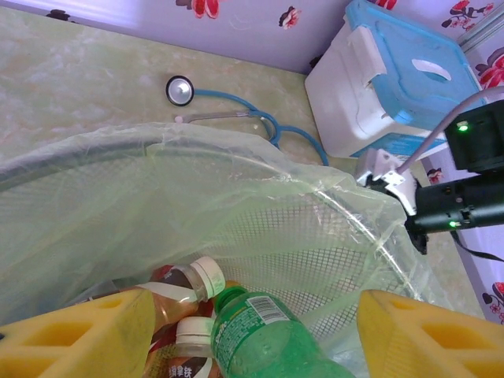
Prompt: If this photo were mirrored by mistake, on which side of the green bottle at (260,339) would the teal stethoscope at (181,92) appear, left or right?
Response: right

Prompt: If you cropped inward from the left edge of this photo, which would be cut off first, the green bottle at (260,339) or the teal stethoscope at (181,92)?
Response: the teal stethoscope

Prompt: Towing the green bottle at (260,339) and the teal stethoscope at (181,92) away from the lens together, is the teal stethoscope at (181,92) the trailing one?
Response: no

